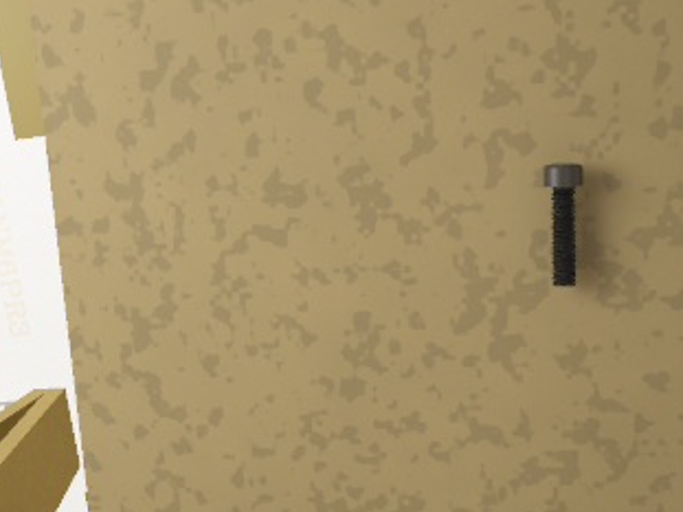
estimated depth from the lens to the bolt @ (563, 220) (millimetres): 302
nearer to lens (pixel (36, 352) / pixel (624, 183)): pixel (624, 183)
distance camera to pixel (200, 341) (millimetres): 352
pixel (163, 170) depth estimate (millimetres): 346
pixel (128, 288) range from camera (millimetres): 356
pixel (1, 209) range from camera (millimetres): 366
